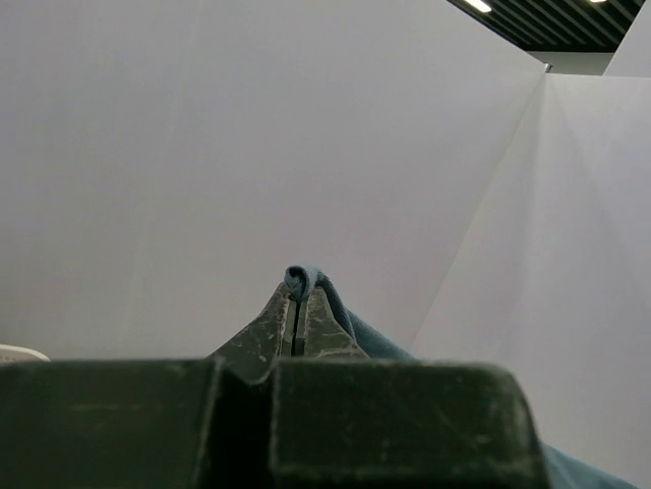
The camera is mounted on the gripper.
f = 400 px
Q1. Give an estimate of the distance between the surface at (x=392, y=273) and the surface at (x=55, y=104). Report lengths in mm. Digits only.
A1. 828

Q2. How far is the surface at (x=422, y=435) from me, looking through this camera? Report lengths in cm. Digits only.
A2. 3

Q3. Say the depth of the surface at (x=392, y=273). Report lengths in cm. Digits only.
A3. 109

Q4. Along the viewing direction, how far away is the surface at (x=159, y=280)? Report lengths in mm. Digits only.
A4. 839

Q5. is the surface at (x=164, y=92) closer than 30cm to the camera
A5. no

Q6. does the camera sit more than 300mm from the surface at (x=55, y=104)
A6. yes

